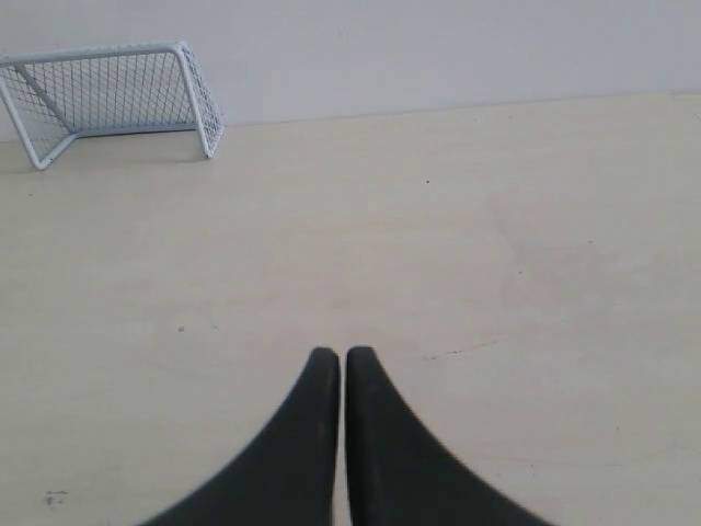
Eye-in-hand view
<question>Say the depth of pixel <147, 26>. (in centimeters)</question>
<answer>59.8</answer>
<question>Tell me the distance from the viewpoint to pixel <227, 304>. (in centimeters)</question>
<answer>40.5</answer>
<question>Taking depth into account, what's the distance between pixel <517, 459> and pixel <401, 329>? (in centimeters)</question>
<answer>11.2</answer>
<question>Checking: how far is pixel <600, 359> from my camera right now? (in centimeters)</question>
<answer>33.3</answer>
<question>i need the depth for pixel <400, 254>
(in centimeters)</question>
<answer>43.5</answer>
<question>What distance is pixel <517, 459> from the camera at? (in centimeters)</question>
<answer>28.5</answer>
<question>From the camera, how far is pixel <664, 275>? (in centimeters)</question>
<answer>39.0</answer>
